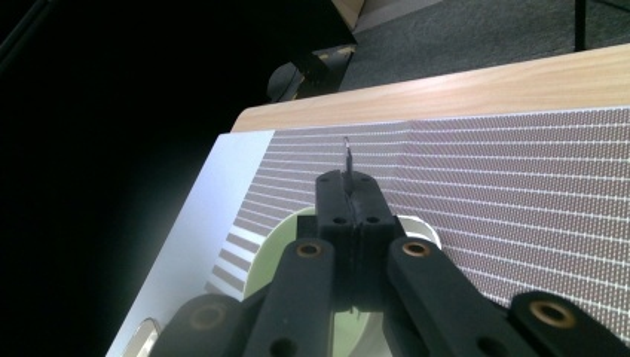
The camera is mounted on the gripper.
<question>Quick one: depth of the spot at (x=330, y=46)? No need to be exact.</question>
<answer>145 cm</answer>
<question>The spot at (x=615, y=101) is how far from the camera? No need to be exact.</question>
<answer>22 cm</answer>
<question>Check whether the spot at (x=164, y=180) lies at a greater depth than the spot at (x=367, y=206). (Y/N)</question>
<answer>Y</answer>
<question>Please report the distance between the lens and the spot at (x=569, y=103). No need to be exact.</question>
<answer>24 cm</answer>
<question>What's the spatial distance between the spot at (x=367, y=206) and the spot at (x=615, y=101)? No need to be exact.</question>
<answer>24 cm</answer>
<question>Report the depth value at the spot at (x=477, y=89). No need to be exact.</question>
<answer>31 cm</answer>
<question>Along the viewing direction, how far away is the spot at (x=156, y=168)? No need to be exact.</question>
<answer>108 cm</answer>
